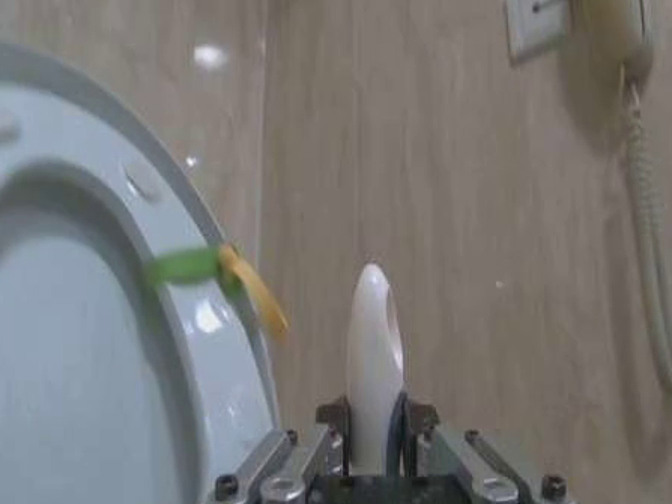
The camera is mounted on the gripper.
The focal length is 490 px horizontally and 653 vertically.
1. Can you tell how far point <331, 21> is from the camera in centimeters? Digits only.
98.7
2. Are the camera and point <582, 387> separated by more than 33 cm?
Yes.
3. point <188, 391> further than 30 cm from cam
Yes.
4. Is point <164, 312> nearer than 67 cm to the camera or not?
Yes.
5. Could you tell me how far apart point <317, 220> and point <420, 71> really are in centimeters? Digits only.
27.3
